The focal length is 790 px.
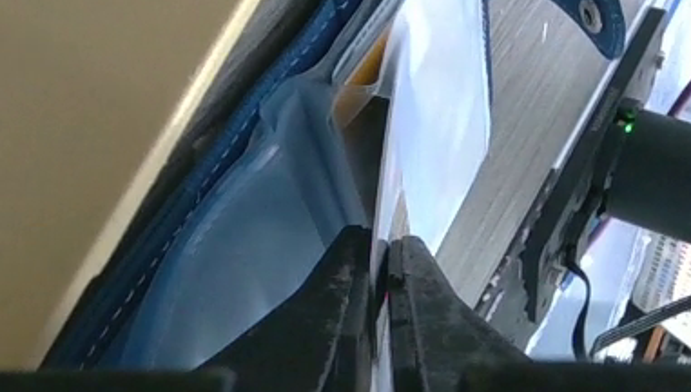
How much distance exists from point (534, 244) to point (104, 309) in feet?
0.902

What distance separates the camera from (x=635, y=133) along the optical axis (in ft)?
1.322

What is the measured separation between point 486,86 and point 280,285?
0.091 m

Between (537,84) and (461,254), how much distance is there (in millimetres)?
74

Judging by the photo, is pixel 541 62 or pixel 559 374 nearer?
pixel 559 374

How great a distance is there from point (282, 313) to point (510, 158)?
0.215 meters

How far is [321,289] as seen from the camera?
0.351ft

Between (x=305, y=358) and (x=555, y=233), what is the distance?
0.306 m

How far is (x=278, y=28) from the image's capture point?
5.25 inches

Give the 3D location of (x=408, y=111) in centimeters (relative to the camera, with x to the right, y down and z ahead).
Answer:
(1.4, -1.8, 16.5)

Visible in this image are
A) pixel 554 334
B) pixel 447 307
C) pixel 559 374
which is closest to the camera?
pixel 559 374

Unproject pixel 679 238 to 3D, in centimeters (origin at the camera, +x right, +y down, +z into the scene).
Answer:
(17.5, 2.2, 40.2)

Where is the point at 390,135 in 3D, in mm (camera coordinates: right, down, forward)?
(9, -12, 159)

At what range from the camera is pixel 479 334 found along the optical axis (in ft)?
0.295

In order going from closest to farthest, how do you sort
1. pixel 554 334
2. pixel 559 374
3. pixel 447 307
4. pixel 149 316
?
1. pixel 559 374
2. pixel 447 307
3. pixel 149 316
4. pixel 554 334

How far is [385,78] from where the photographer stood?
153 millimetres

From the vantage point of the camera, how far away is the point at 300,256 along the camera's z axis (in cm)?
14.4

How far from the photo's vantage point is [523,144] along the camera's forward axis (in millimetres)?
306

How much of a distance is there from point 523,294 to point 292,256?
26.7 cm

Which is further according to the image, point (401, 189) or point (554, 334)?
point (554, 334)

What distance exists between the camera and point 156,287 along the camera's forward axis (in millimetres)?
120

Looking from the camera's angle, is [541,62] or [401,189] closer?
[401,189]

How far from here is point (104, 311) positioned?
118 millimetres
